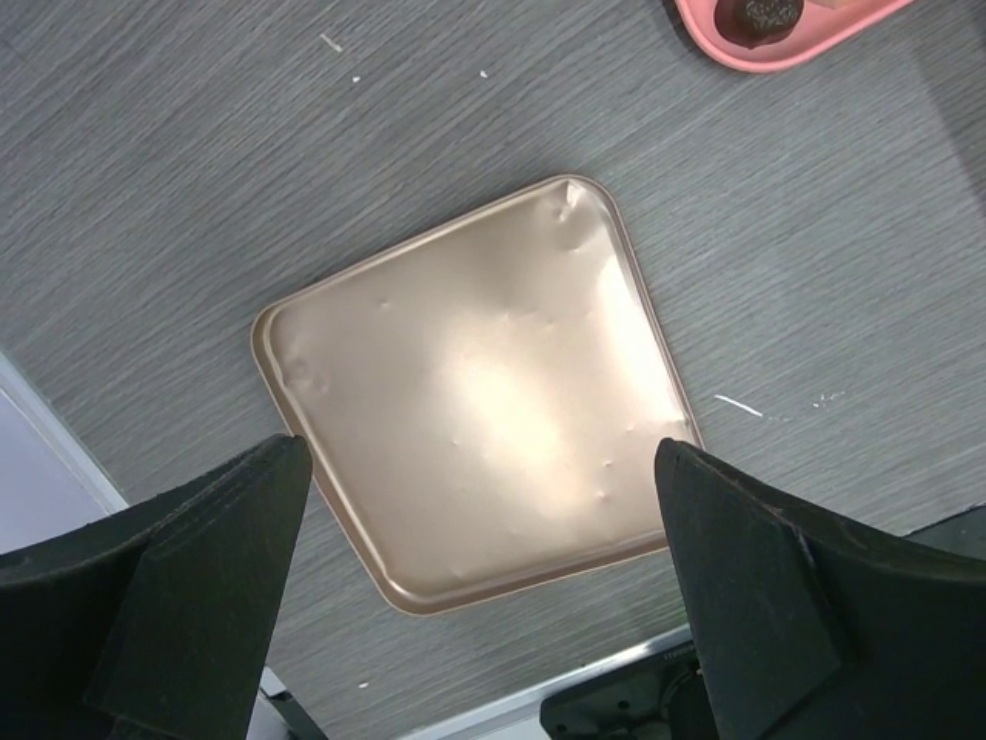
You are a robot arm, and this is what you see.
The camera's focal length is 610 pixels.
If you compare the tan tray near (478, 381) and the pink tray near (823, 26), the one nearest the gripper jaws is the tan tray.
